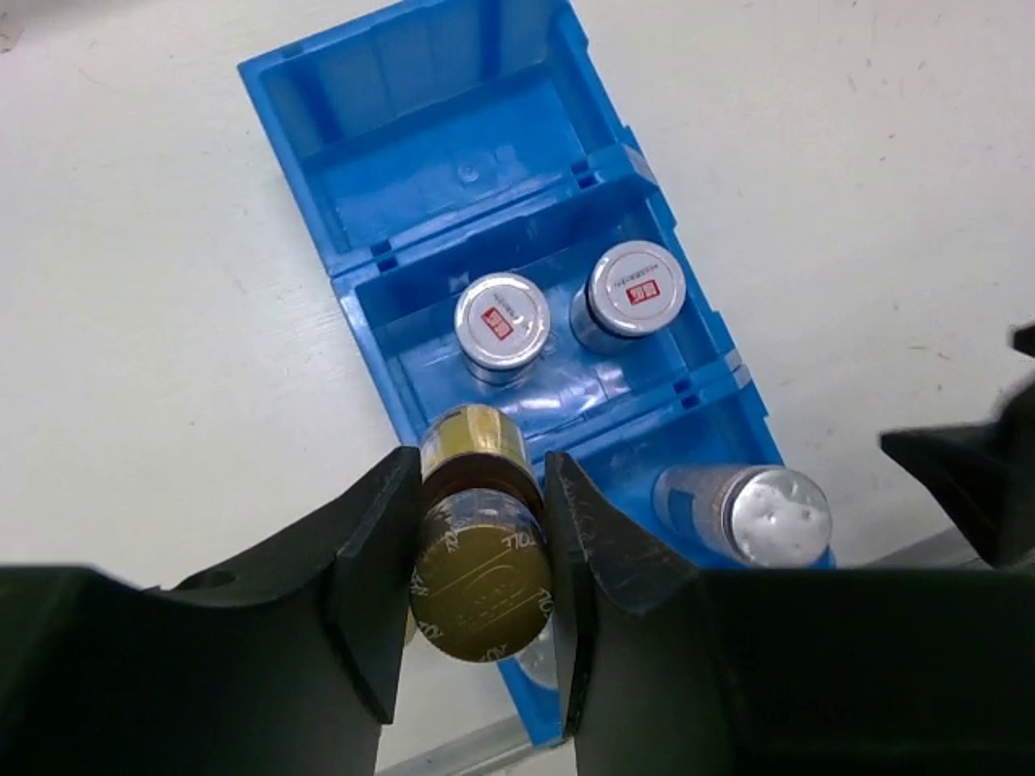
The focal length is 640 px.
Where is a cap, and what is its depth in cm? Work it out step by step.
Pixel: (637, 282)
Edges: (593, 310), (679, 266)
Apparent size = sqrt((679 - 593)^2 + (310 - 266)^2) = 97 px
True size: about 6.4 cm
Distance = focal length * true size / apparent size = 640 * 6.4 / 97 = 42.2 cm
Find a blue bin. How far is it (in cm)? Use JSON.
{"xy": [450, 141], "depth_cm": 51.1}
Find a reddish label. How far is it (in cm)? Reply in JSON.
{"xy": [490, 316], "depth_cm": 40.2}
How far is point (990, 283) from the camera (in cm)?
52.0
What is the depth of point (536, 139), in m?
0.514
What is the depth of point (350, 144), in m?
0.506
